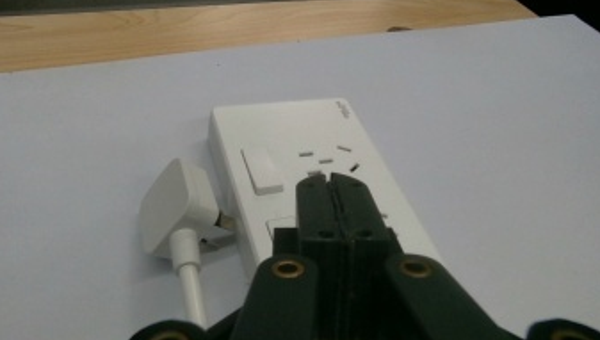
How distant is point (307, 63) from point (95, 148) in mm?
166

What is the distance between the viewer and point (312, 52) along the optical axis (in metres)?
0.31

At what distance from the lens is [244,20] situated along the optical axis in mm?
361

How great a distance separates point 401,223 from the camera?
7.49 inches

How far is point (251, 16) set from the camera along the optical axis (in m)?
0.37

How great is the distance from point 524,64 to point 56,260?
1.356 ft

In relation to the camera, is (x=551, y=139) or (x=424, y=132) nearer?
(x=424, y=132)

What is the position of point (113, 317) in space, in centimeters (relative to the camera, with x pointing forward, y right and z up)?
(15.5, -7.8, -6.1)

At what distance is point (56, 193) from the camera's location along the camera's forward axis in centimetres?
18.6

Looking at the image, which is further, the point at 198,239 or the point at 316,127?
the point at 316,127

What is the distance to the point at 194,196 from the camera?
0.16 metres

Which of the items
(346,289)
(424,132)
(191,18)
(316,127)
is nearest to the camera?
(346,289)

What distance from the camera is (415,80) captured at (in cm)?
32.0

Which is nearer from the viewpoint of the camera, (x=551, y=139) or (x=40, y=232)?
(x=40, y=232)

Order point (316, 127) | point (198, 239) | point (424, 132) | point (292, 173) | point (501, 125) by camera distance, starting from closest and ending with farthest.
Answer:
point (198, 239) < point (292, 173) < point (316, 127) < point (424, 132) < point (501, 125)

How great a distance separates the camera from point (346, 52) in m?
0.32

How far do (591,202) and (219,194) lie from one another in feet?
0.83

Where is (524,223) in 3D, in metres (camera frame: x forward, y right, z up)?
(0.243, 0.140, -0.034)

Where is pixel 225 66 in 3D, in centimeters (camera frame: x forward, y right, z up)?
(27.7, -5.4, 7.3)

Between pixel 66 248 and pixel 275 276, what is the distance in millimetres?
144

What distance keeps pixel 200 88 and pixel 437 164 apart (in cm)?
16.6

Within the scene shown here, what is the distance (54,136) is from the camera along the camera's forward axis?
20.8cm

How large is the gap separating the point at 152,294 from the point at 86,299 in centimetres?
2.6
